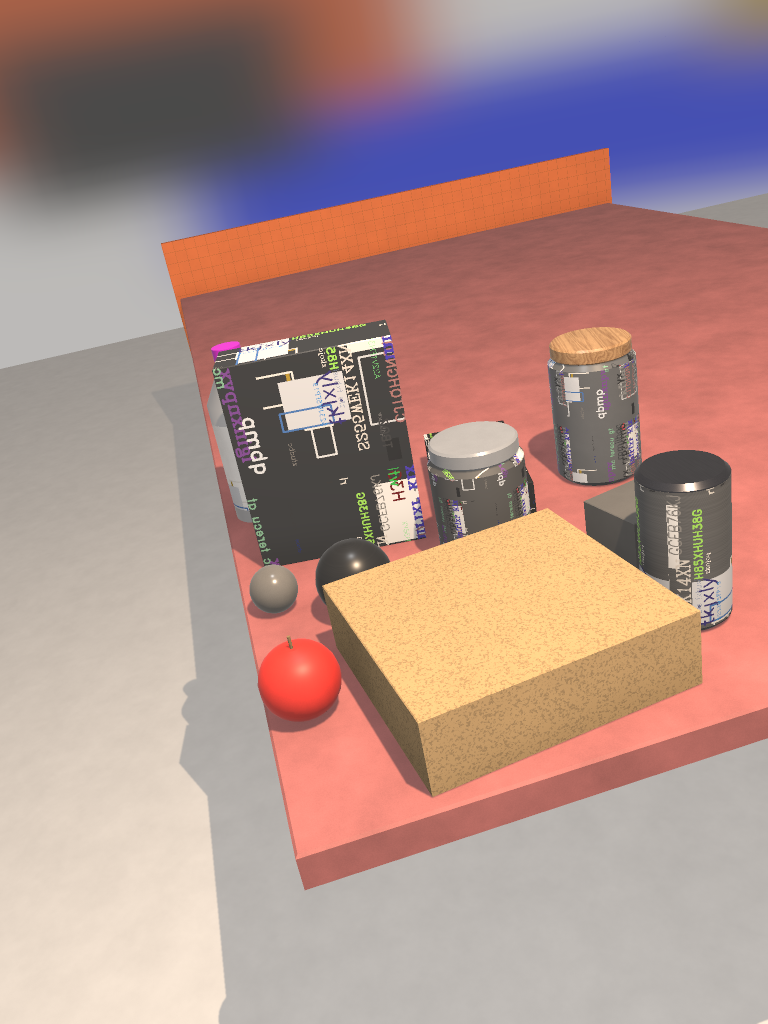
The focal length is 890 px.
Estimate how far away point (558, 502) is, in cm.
88.9
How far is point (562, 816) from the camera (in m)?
1.358
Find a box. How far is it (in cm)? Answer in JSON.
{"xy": [509, 644], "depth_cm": 58.5}
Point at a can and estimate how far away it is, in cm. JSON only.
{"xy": [687, 528], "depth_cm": 62.1}
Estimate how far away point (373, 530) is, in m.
0.862
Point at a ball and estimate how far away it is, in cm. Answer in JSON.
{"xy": [273, 589], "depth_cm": 76.6}
